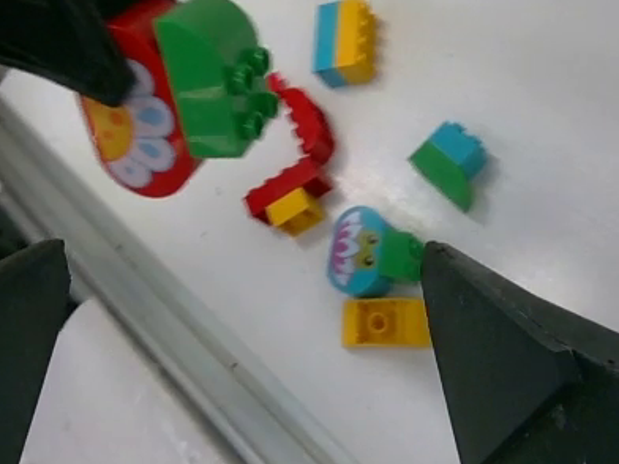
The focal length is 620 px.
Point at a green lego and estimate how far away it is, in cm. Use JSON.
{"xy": [215, 60], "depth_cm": 18.3}
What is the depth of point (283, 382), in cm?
46.1
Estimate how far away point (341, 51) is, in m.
0.495
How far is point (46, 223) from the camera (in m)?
0.655
